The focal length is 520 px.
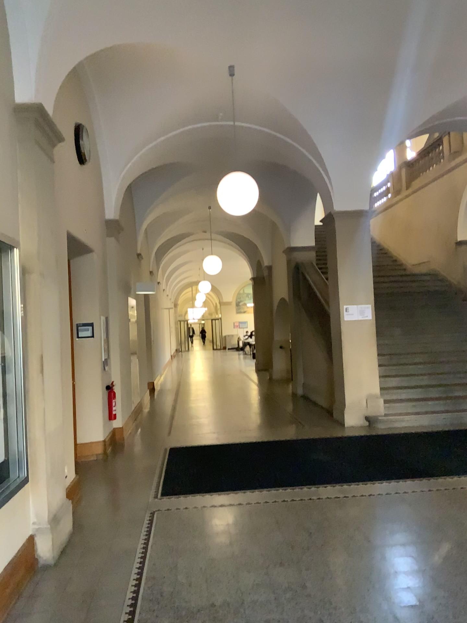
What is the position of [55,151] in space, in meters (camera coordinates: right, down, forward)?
(-1.42, -1.24, 4.18)

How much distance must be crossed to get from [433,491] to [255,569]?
2.13 meters

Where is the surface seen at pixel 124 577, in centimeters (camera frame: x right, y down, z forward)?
(-70, 176, 336)

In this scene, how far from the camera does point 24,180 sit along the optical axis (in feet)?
12.1

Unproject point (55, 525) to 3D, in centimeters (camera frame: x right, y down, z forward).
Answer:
(-131, 164, 385)

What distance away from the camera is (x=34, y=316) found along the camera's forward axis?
3543 millimetres

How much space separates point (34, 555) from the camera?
3.54 m

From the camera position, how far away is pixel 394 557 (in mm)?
3461

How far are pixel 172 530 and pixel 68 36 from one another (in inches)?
157

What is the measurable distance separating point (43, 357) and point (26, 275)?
2.02 ft

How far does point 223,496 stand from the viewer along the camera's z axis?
15.8ft

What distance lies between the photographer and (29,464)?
10.8 ft

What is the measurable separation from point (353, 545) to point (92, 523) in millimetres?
2109

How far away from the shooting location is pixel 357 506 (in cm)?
443

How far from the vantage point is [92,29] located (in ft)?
14.1

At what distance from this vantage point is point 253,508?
449cm
